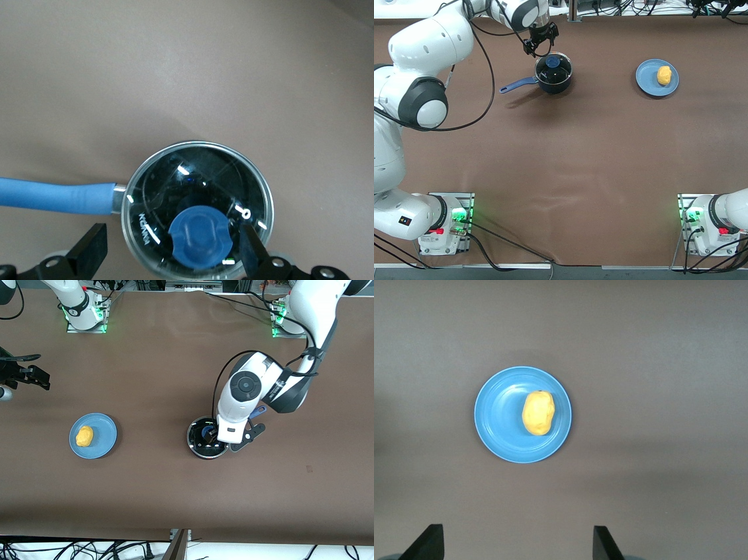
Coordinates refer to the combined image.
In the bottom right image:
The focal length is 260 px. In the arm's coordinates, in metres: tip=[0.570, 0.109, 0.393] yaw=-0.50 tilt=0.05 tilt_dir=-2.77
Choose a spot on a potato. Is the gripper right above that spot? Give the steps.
Potato: at (538, 413)
Going straight down, the gripper lands at: (537, 438)
Error right in the picture: about 0.003 m
Error up in the picture: about 0.057 m
Picture right, in the arm's axes = (cos(yaw), sin(yaw)) = (cos(-0.50), sin(-0.50)) = (0.878, -0.479)
Picture up, in the arm's axes = (-sin(yaw), cos(yaw)) = (0.479, 0.878)
Move = error right * picture right + error up * picture up = 0.003 * (0.878, -0.479) + 0.057 * (0.479, 0.878) = (0.030, 0.049) m
Goal = tip + move = (0.570, 0.109) + (0.030, 0.049) = (0.600, 0.158) m
Length of the move = sqrt(0.030^2 + 0.049^2) = 0.057 m
Lined up (within 0.02 m)? 0.057 >= 0.02, so no
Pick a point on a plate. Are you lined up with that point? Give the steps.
Plate: at (497, 421)
Going straight down, the gripper lands at: (537, 438)
Error right in the picture: about -0.083 m
Error up in the picture: about 0.038 m
Picture right, in the arm's axes = (cos(yaw), sin(yaw)) = (cos(-0.50), sin(-0.50)) = (0.878, -0.479)
Picture up, in the arm's axes = (-sin(yaw), cos(yaw)) = (0.479, 0.878)
Move = error right * picture right + error up * picture up = -0.083 * (0.878, -0.479) + 0.038 * (0.479, 0.878) = (-0.055, 0.073) m
Goal = tip + move = (0.570, 0.109) + (-0.055, 0.073) = (0.515, 0.182) m
Length of the move = sqrt((-0.055)^2 + 0.073^2) = 0.091 m
Lined up (within 0.02 m)? 0.091 >= 0.02, so no
